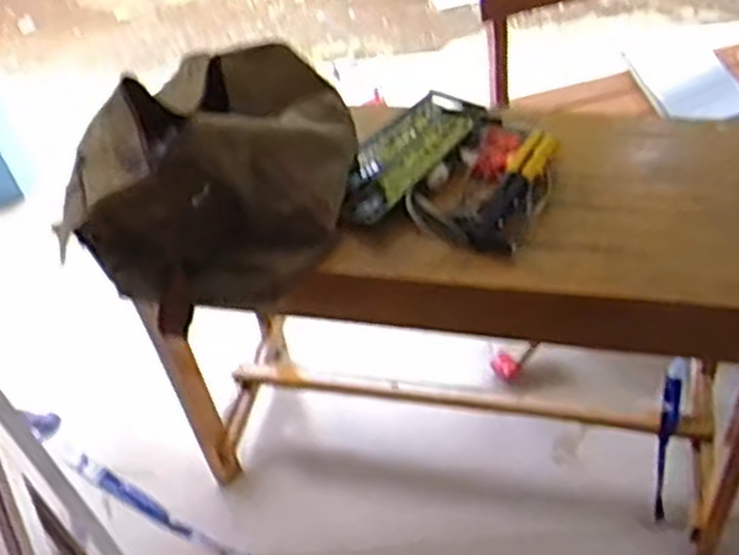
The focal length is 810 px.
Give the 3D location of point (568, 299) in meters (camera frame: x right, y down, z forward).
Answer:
(0.285, 0.031, 1.150)

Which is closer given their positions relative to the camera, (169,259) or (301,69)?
(169,259)

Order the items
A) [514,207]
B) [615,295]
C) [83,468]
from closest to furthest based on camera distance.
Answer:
[615,295] < [514,207] < [83,468]

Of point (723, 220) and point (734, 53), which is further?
point (734, 53)

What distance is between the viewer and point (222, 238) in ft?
3.895

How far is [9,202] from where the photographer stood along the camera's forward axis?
2616 millimetres

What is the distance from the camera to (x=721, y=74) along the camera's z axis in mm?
2019

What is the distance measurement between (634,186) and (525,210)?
7.56 inches

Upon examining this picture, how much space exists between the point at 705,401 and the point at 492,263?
74.3 cm

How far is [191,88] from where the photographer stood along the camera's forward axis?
1.328 m

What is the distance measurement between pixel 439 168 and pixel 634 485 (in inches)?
34.03

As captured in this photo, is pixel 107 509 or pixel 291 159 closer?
pixel 291 159

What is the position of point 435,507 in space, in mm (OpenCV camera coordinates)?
(132, 460, 1614)

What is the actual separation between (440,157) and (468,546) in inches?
30.60

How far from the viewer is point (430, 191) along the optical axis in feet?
4.322

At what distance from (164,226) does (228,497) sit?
0.830 meters

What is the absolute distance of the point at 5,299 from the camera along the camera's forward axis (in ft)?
7.798

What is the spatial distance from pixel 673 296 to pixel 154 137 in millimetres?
789

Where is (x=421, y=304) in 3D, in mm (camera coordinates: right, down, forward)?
(79, 40, 1223)

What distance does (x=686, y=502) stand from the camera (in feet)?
5.212

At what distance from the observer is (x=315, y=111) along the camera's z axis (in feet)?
4.245

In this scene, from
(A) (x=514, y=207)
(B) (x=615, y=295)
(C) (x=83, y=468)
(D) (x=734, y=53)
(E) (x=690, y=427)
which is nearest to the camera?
(B) (x=615, y=295)

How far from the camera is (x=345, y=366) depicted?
2.080 meters
